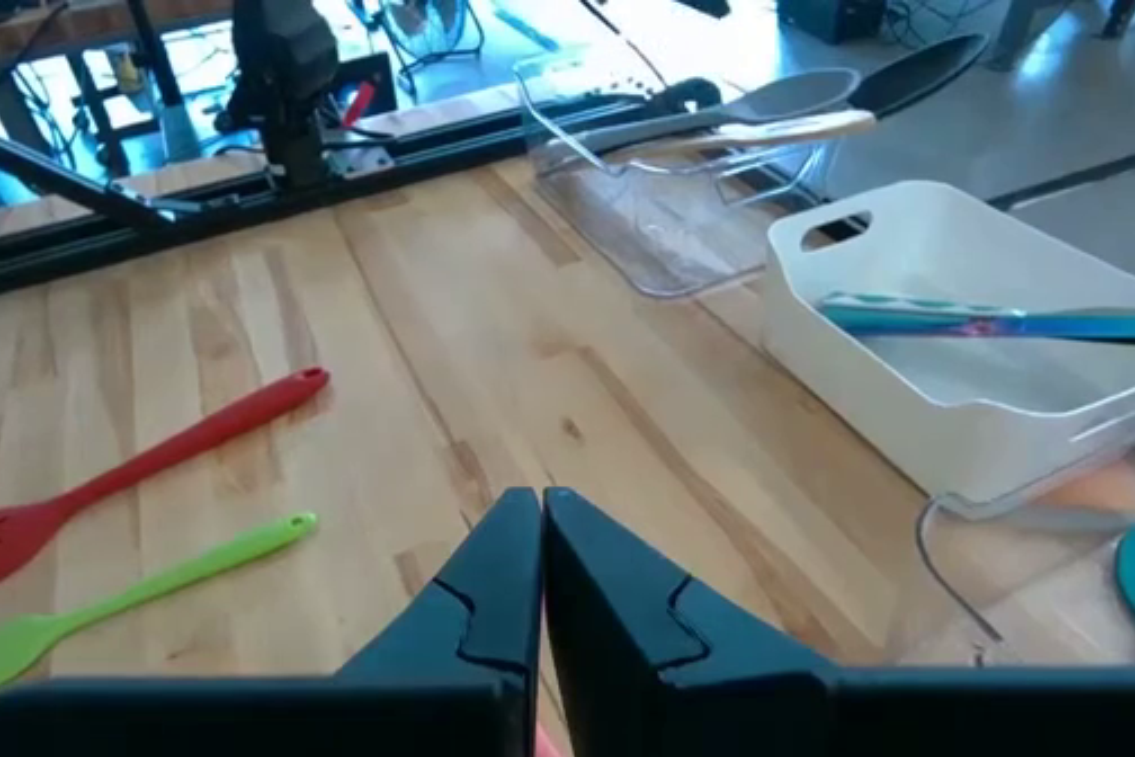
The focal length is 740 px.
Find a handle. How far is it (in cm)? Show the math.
Location: (289, 393)
Edges: (63, 505), (326, 373)
Size in the image = √((326 − 63)² + (505 − 373)²) = 294 px
Real size ≈ 17.9 cm
Depth = focal length × real size ÷ size in the image = 740 × 17.9 ÷ 294 = 45.1 cm
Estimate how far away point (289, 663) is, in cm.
35.4
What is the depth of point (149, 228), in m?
0.658
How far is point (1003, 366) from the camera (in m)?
0.439
